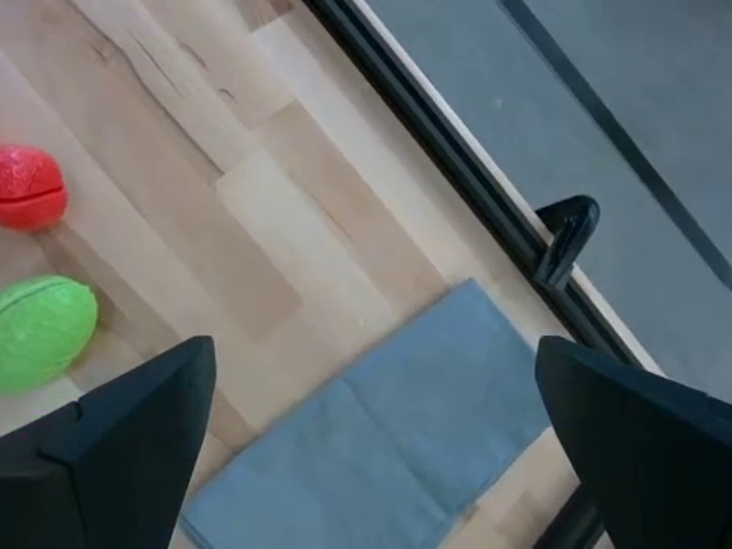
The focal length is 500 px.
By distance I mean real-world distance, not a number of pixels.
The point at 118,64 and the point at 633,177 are 159.5 centimetres apart.
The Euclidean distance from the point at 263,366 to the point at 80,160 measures 16.6 centimetres.
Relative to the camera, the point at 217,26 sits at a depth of 33.2 centimetres.
